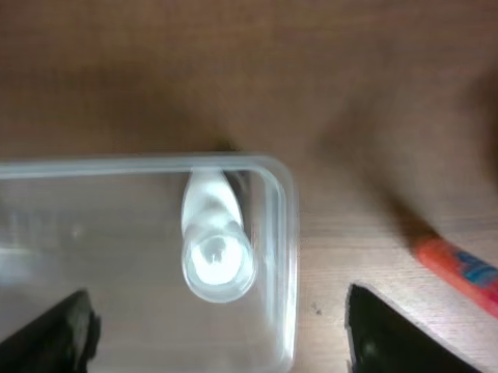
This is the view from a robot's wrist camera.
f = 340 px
How far must the arm move sideways so the gripper is aligned with the container at (5, 234), in centimeters? Tell me briefly. Roughly 18 cm left.
Range to the container at (5, 234), in centimeters? Answer in a sentence. Its depth is about 29 cm.
